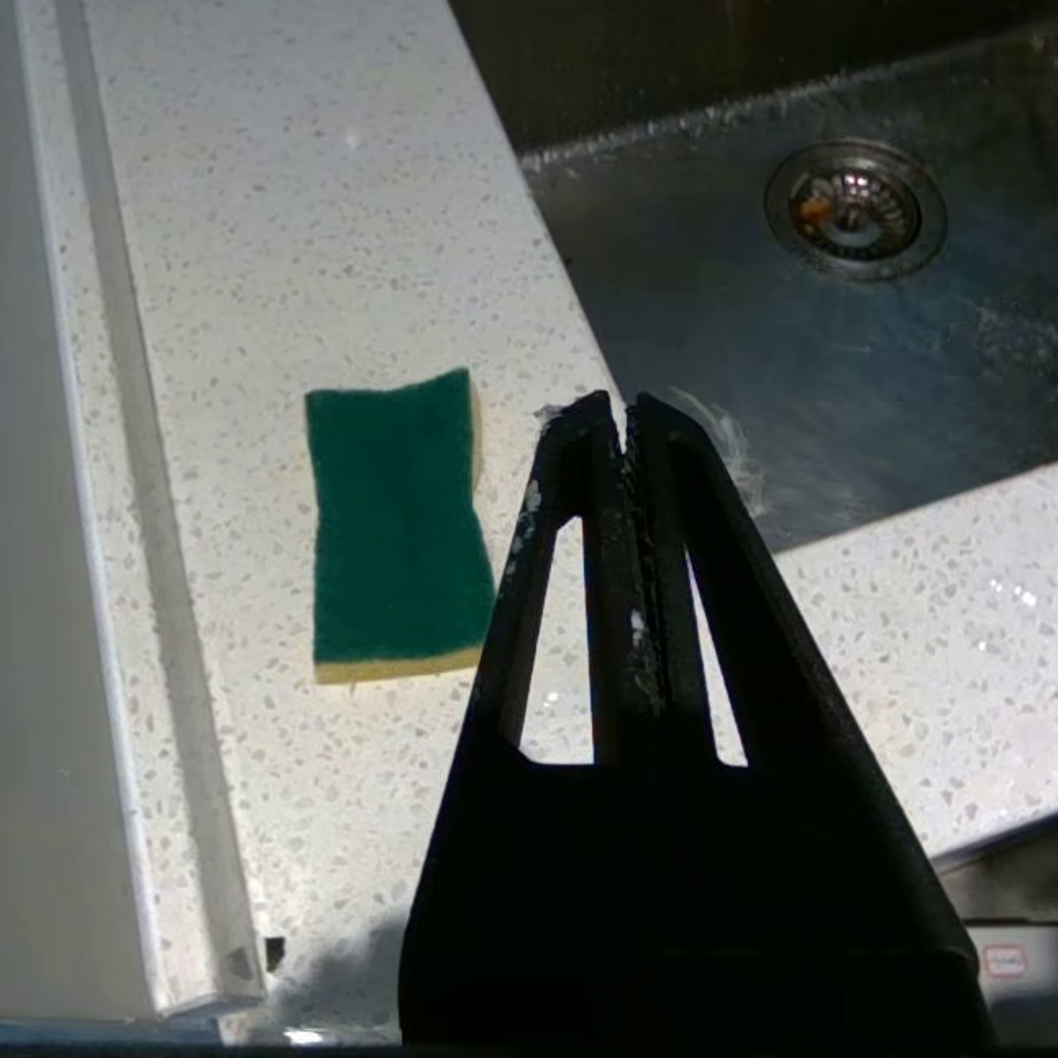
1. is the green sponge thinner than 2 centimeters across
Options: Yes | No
No
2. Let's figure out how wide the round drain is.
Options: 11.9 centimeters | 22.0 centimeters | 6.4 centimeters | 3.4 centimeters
11.9 centimeters
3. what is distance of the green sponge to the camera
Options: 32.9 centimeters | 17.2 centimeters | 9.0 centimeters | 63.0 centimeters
32.9 centimeters
